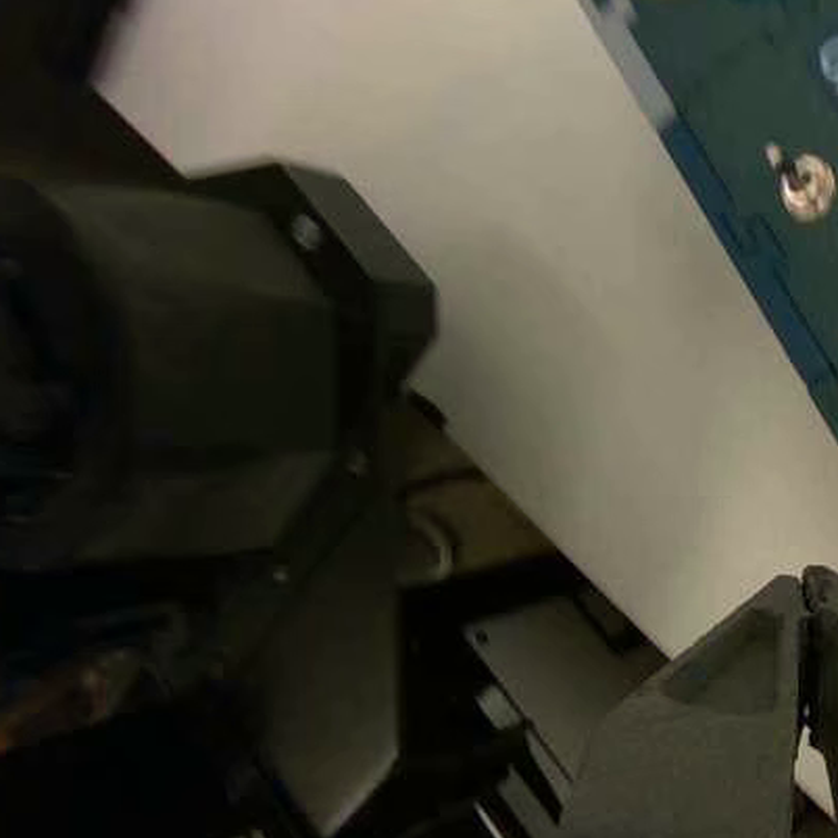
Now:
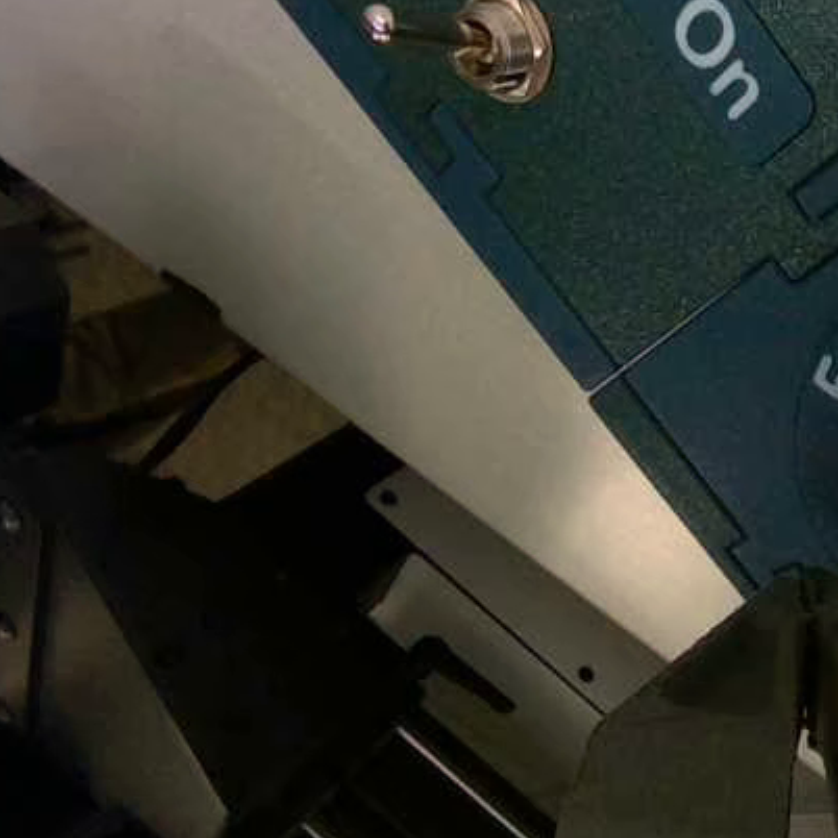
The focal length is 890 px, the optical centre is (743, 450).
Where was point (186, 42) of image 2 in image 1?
[503, 237]
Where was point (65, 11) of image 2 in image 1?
[419, 216]
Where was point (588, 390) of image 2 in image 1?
[808, 382]
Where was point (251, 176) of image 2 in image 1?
[515, 324]
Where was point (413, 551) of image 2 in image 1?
[493, 680]
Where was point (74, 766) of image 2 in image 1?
[244, 734]
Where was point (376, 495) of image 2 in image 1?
[473, 633]
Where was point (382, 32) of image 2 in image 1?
[773, 159]
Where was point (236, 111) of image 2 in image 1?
[522, 281]
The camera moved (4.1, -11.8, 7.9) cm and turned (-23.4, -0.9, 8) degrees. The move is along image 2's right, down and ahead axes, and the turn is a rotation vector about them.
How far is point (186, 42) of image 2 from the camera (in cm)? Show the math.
Same point in image 1: (503, 237)
Lens distortion: small
Corrected for the turn = (503, 237) rotated by (23.4, 0.9, -8) degrees = (409, -167)
Shift in x = 409 - 186 = 223 px
Pixels from centre = 409 - 743 = -334 px
Depth = (focal length × move right - pixels from centre × move ahead) / shift = (890 × 4.1 - (-334) × 7.9) / 223 = (3649 - (-2638.6)) / 223 = 6287.6 / 223 = 28.2 cm
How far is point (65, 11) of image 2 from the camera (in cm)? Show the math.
Same point in image 1: (419, 216)
Lens distortion: small
Corrected for the turn = (419, 216) rotated by (23.4, 0.9, -8) degrees = (303, -180)
Shift in x = 303 - 65 = 238 px
Pixels from centre = 303 - 743 = -440 px
Depth = (focal length × move right - pixels from centre × move ahead) / shift = (890 × 4.1 - (-440) × 7.9) / 238 = (3649 - (-3476)) / 238 = 7125 / 238 = 29.9 cm
